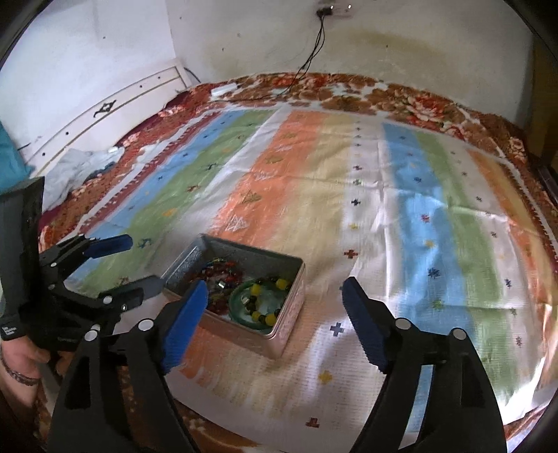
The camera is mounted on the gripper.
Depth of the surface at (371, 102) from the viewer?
719 mm.
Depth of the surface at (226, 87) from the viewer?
945 mm.
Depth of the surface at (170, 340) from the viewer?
69 mm.
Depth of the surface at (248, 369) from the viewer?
196 mm.
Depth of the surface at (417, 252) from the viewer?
284 mm.
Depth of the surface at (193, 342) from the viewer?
221 mm.
